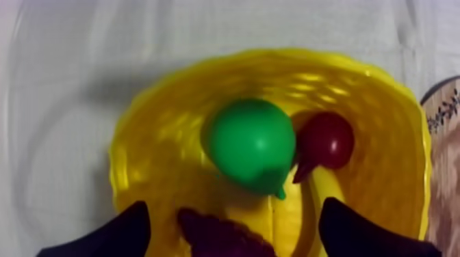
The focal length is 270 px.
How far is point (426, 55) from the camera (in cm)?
22.7
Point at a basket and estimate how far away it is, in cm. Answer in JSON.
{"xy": [274, 57], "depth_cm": 14.7}
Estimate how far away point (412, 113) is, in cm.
14.2
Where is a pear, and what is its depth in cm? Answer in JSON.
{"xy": [253, 143], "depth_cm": 19.0}
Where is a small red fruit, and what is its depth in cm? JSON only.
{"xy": [326, 140], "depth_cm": 20.6}
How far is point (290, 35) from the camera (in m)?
0.243
